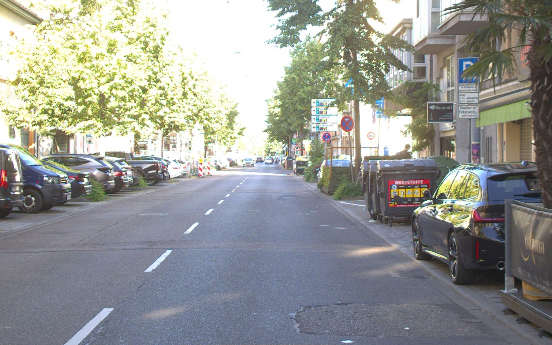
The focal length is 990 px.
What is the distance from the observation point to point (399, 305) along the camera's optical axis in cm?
1053

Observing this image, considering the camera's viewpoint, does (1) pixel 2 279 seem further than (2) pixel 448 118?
No

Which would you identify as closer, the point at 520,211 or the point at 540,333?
the point at 540,333

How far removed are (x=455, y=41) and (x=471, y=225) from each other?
27.3 metres

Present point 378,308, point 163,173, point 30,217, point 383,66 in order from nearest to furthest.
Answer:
point 378,308 → point 30,217 → point 383,66 → point 163,173

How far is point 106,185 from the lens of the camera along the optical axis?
34.7 m

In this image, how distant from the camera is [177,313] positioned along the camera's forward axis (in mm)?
9751

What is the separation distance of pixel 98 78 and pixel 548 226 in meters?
38.4

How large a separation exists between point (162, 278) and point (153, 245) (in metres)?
4.73

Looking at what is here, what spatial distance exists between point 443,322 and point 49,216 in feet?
59.3

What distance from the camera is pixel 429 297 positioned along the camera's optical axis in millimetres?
11256

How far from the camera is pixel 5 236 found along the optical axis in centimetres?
1991

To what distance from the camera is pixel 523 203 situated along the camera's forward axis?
1102cm

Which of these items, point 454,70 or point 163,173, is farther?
point 163,173

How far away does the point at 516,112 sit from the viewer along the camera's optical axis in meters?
19.9

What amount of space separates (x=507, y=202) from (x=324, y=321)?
289 cm

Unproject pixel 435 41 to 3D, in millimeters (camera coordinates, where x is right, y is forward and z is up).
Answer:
(6186, 37807, 4854)

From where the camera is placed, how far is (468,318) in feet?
32.2

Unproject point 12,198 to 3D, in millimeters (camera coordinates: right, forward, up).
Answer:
(-6373, 23963, -718)

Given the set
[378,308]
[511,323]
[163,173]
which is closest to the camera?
[511,323]

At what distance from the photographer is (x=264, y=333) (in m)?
8.71

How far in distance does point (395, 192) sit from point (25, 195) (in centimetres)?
932

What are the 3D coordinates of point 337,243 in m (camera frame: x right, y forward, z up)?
(1.14, 17.76, -1.34)
